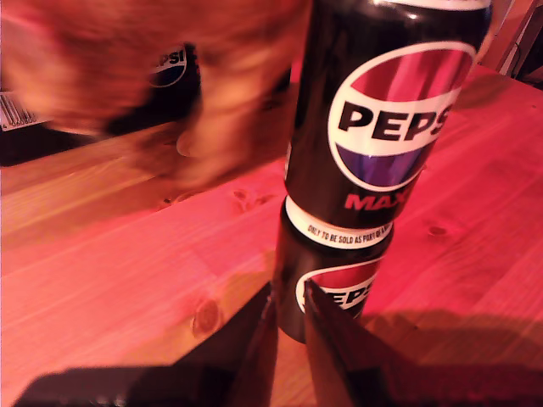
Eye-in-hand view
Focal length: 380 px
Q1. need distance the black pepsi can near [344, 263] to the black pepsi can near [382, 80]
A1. Roughly 97 millimetres.

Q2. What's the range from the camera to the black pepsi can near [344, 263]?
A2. Roughly 194 millimetres.

